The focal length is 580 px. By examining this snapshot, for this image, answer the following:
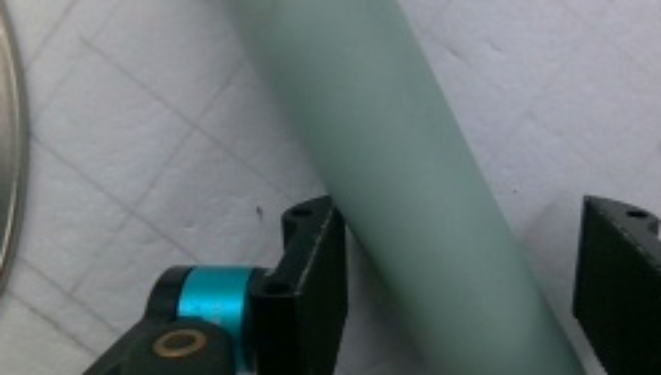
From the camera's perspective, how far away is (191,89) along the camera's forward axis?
10.6 cm

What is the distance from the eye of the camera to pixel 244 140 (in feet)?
0.35

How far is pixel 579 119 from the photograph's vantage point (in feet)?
0.32

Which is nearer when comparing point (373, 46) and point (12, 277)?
point (373, 46)

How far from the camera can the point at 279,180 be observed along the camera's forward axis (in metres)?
0.10

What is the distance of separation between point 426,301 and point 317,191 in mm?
32

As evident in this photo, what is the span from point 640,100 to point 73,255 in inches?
4.11

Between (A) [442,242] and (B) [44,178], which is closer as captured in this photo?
(A) [442,242]

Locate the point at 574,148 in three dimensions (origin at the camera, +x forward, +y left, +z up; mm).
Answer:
(98, -43, 7)

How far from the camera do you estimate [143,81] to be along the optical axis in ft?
0.35

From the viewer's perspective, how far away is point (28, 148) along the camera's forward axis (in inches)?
4.32

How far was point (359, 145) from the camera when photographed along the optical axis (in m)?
0.08

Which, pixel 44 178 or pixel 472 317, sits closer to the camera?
pixel 472 317

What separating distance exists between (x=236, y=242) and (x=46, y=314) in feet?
0.12

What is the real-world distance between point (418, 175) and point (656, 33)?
0.177 feet

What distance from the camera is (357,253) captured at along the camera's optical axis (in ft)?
0.34

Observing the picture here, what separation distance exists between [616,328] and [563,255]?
0.087ft

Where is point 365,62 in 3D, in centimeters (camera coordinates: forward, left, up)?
(8.3, -0.5, 1.8)

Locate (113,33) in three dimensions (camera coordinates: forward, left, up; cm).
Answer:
(10.8, 3.7, 2.7)

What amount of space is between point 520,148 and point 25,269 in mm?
91

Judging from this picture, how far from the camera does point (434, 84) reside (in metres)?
0.09
